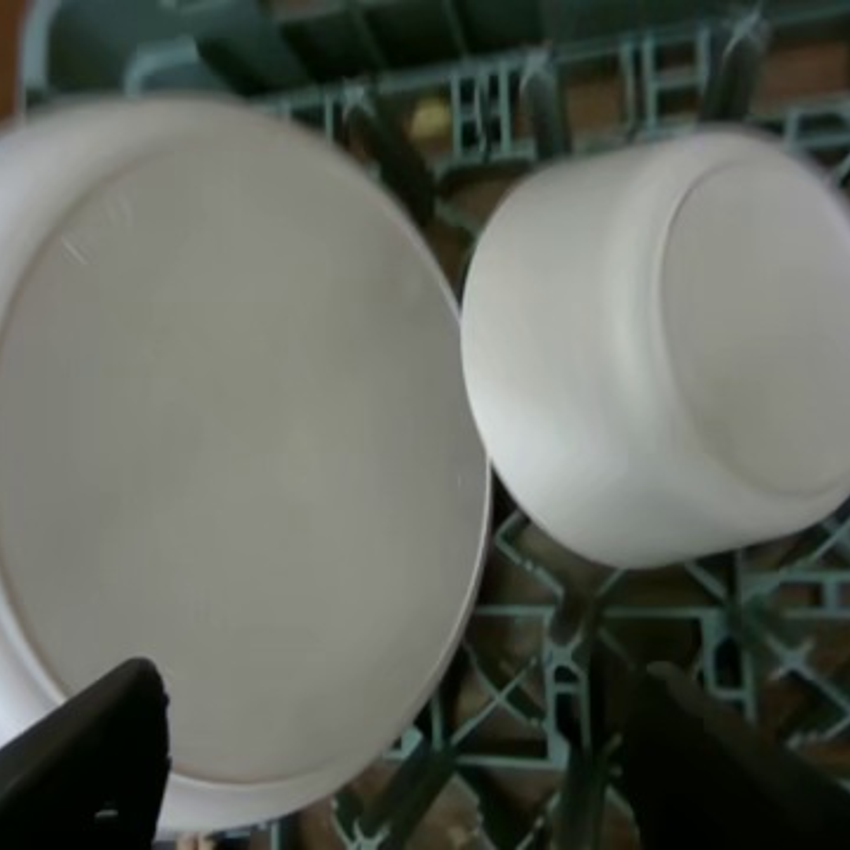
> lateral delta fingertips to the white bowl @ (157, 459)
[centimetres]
5.0 cm left
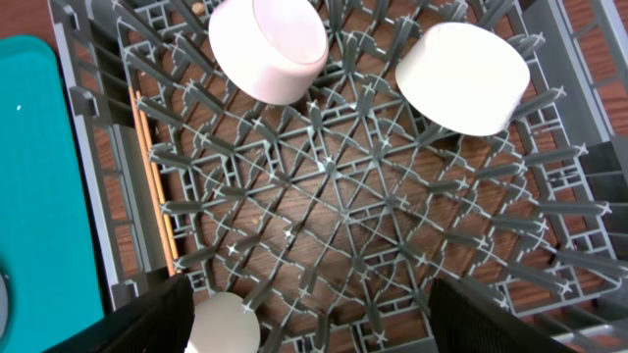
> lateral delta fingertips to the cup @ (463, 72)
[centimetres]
12.5 cm right
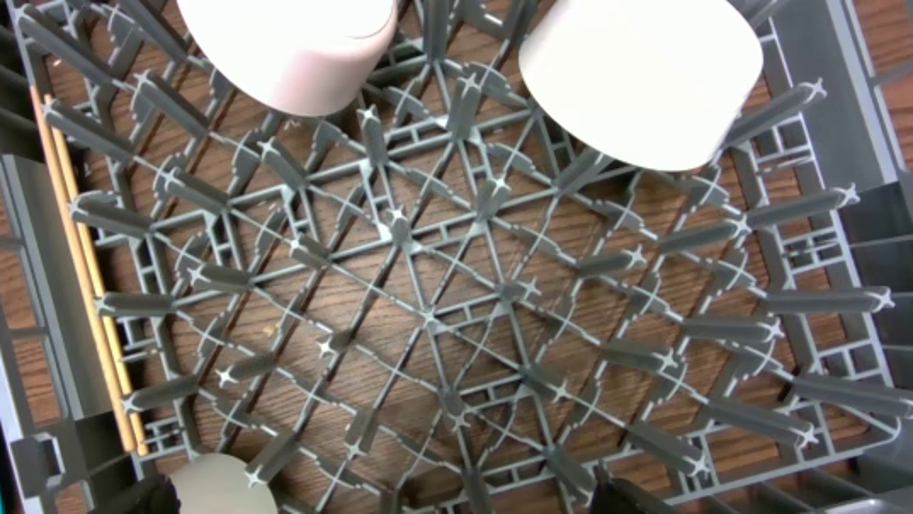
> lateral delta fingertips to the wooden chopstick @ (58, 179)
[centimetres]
20.9 cm left
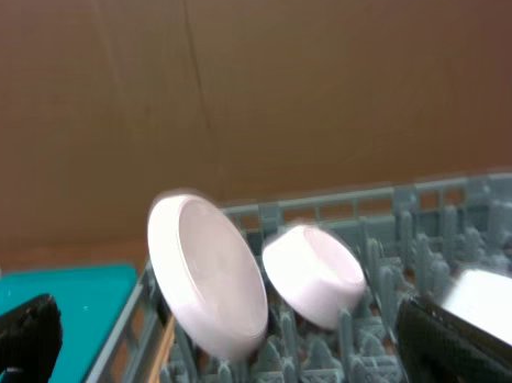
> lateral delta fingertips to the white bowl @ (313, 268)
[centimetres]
8.3 cm right
